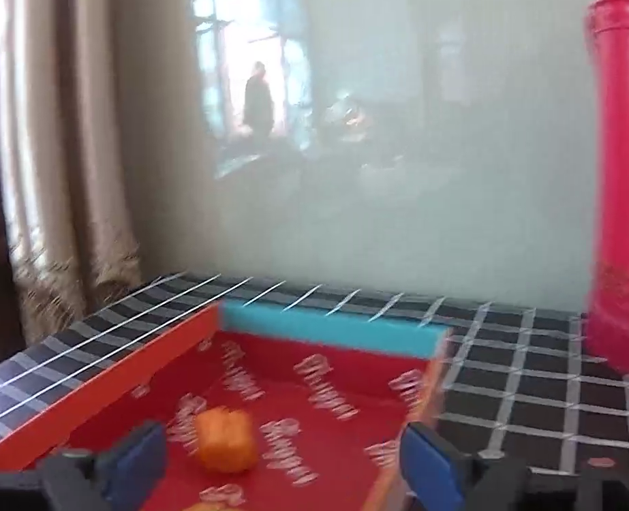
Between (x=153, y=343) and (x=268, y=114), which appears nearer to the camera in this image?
(x=153, y=343)

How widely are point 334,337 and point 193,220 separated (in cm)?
39.0

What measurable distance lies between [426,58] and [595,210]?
0.225 m

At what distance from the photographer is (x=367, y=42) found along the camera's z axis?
1.668 ft

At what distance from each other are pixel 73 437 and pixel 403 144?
0.418m

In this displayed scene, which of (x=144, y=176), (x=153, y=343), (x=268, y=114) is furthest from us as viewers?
(x=144, y=176)

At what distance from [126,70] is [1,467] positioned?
609mm

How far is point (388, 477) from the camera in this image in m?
0.173

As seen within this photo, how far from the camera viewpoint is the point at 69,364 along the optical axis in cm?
39.4

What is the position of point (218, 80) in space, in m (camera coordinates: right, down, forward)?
(-0.116, -0.219, 0.599)

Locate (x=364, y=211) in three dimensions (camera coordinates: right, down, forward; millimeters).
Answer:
(55, -48, 554)

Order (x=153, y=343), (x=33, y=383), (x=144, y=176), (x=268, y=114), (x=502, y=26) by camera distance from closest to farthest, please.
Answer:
(x=153, y=343) < (x=33, y=383) < (x=502, y=26) < (x=268, y=114) < (x=144, y=176)

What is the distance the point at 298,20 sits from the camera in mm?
537

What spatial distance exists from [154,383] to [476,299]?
35.1cm

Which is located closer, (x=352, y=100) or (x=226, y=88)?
(x=352, y=100)

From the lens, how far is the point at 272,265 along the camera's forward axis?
0.620 metres

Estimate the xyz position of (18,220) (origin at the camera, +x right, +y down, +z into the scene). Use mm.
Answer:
(-389, -55, 590)

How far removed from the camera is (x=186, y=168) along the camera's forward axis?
64.9 cm

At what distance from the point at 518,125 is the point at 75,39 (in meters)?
0.530

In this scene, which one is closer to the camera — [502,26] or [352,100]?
[502,26]

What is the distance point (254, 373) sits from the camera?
1.171 feet

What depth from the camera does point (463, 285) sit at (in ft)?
1.704

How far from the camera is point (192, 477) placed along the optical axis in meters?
0.252
